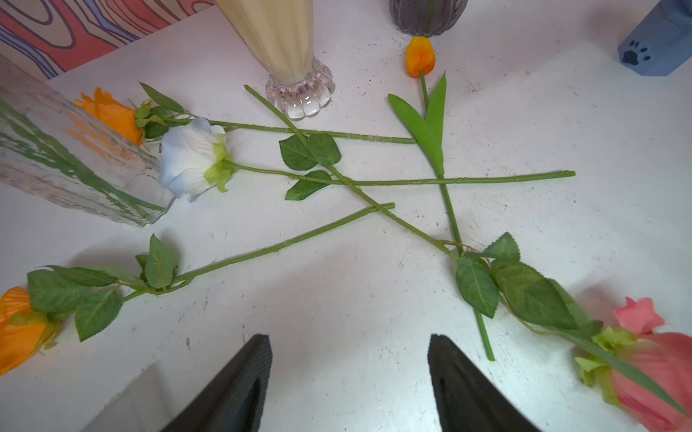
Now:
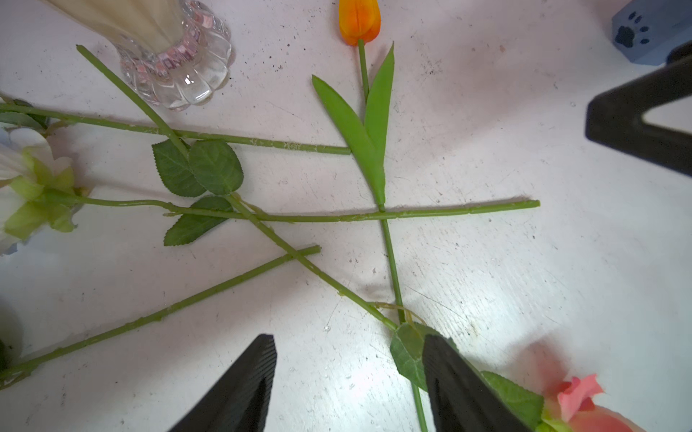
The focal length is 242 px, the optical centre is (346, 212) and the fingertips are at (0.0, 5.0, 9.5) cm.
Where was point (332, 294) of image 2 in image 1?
[404, 240]
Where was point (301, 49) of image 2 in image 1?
[378, 82]
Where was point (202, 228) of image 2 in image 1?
[310, 190]
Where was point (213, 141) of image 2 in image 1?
[322, 134]
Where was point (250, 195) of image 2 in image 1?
[343, 170]
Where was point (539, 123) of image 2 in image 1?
[566, 120]
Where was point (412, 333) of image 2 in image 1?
[473, 261]
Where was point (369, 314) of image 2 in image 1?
[436, 252]
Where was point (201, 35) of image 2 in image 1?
[318, 75]
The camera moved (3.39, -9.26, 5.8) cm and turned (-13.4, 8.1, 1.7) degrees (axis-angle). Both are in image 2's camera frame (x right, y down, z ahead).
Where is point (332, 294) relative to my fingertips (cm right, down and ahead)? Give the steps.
Match in image 1: (404, 240)
Lens distortion: small
Without the rotation = (404, 240) rotated by (13.4, -8.1, -1.7) degrees = (369, 182)
Parallax in y = 182 - 294 = -112 px
Pixels from centre = 182 - 212 = -30 px
Depth = (focal length * move down - pixels from centre * move ahead) / parallax = (242 * (-9.26) - (-30) * 5.8) / (-112) = (-2240.92 - (-174)) / (-112) = -2066.92 / (-112) = 18.5 cm
Right of the camera ≈ -1.1 cm
Down from the camera ≈ 5.9 cm
From the fingertips = (right, down, depth) - fingertips = (-1.1, 5.9, 18.5) - (0.0, 5.0, 9.5) = (-1.1, 0.9, 9.0) cm
Would the fingertips close on that exact spot? no
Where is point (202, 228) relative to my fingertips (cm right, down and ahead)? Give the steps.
Match in image 1: (310, 190)
Lens distortion: small
Without the rotation = (310, 190) rotated by (13.4, -8.1, -1.7) degrees = (269, 130)
Parallax in y = 130 - 228 = -98 px
Pixels from centre = 130 - 212 = -82 px
Depth = (focal length * move down - pixels from centre * move ahead) / parallax = (242 * (-9.26) - (-82) * 5.8) / (-98) = (-2240.92 - (-475.6)) / (-98) = -1765.32 / (-98) = 18.0 cm
Right of the camera = (x - centre x) * depth / focal length = (202 - 346) * 18.0 / 242 = -10.7 cm
Down from the camera = (y - centre y) * depth / focal length = (228 - 212) * 18.0 / 242 = 1.2 cm
From the fingertips = (right, down, depth) - fingertips = (-10.7, 1.2, 18.0) - (0.0, 5.0, 9.5) = (-10.7, -3.8, 8.5) cm
Would the fingertips close on that exact spot? no
